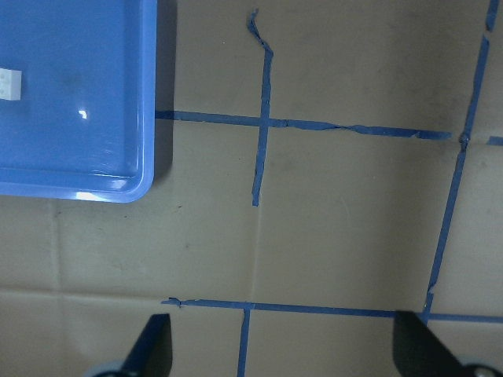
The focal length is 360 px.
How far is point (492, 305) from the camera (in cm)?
47.9
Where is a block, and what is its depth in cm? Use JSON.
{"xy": [10, 84], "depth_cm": 39.6}
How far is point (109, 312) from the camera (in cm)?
47.7
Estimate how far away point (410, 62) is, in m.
0.40
